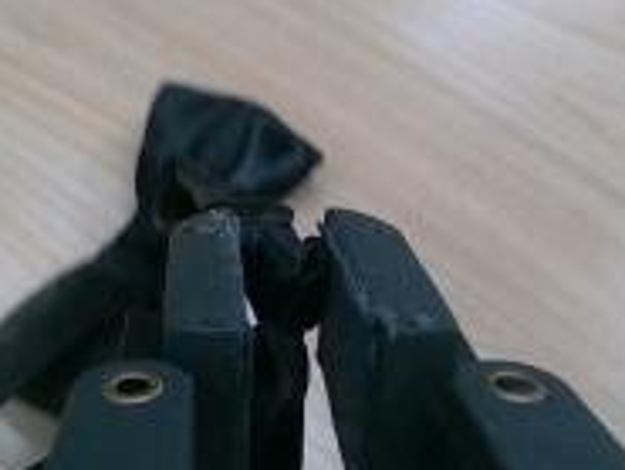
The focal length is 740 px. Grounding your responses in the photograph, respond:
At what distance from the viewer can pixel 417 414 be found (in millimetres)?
79

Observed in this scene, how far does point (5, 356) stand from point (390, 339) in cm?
10.5

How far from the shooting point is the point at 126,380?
0.069 meters

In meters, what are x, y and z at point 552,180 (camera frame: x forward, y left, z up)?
(0.209, -0.064, 0.015)

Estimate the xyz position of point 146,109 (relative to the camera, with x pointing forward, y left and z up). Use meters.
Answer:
(0.209, 0.048, 0.036)

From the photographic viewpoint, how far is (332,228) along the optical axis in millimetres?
100

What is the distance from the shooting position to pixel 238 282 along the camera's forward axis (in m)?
0.082

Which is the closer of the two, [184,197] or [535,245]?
[184,197]

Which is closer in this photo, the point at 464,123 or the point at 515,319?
the point at 515,319

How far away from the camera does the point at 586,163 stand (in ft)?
0.707

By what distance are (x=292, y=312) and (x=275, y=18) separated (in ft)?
0.562

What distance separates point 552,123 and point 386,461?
167 mm

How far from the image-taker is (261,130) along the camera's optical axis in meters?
0.190

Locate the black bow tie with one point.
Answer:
(224, 163)

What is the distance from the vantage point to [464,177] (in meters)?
0.206

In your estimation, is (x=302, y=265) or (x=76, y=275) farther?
(x=76, y=275)

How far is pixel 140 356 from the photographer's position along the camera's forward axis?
79 millimetres

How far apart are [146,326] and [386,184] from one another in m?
0.125
